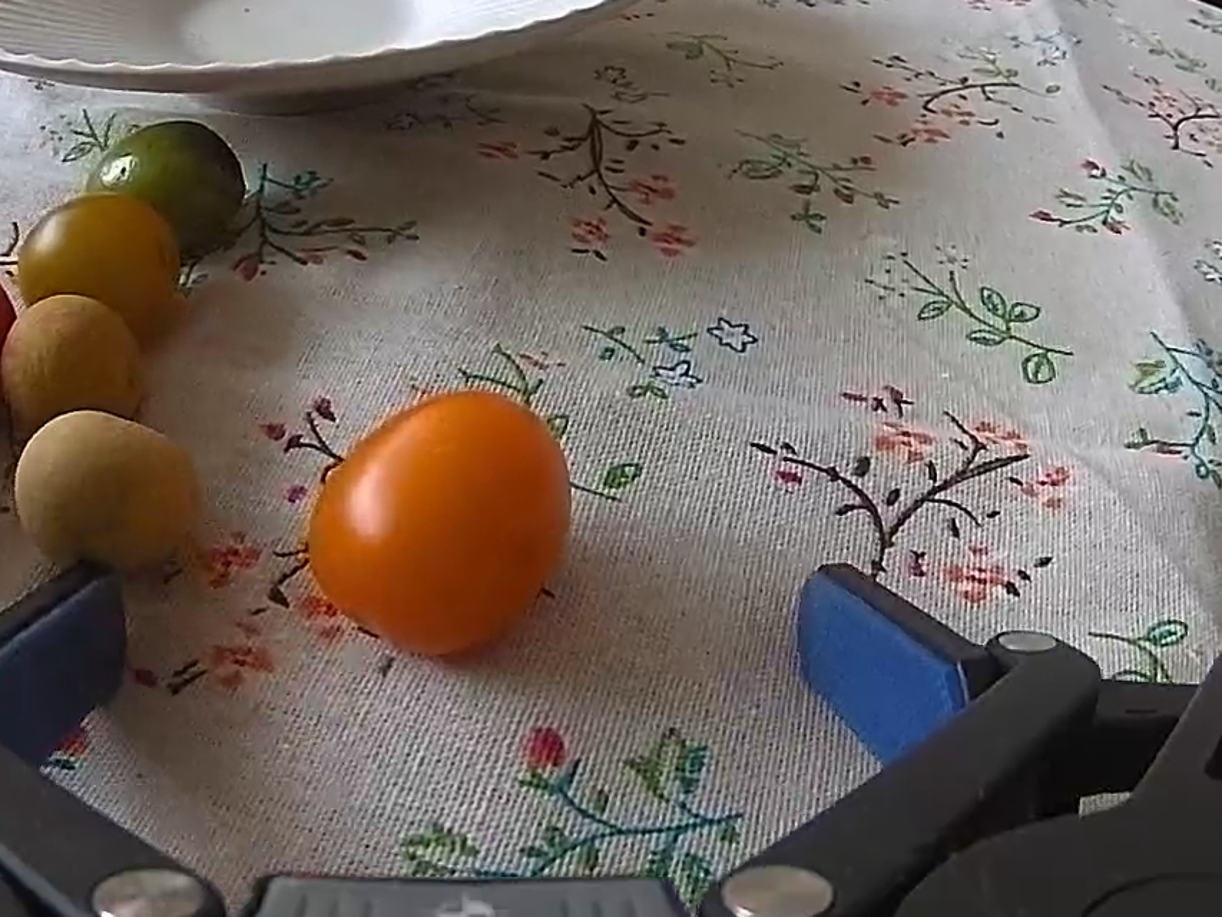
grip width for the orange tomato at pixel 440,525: 3.6 centimetres
